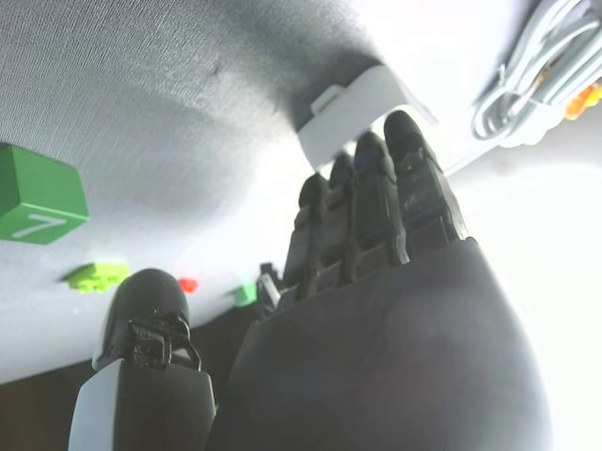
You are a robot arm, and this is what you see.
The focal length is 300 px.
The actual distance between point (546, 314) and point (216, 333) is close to 60.4 cm.
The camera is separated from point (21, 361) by 36.5 cm.
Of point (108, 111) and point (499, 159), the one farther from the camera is point (499, 159).
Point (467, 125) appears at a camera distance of 29.0 cm.
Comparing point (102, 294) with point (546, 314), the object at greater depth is point (546, 314).
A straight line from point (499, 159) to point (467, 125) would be 16.2 cm long.
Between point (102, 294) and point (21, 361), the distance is 20.8 cm.
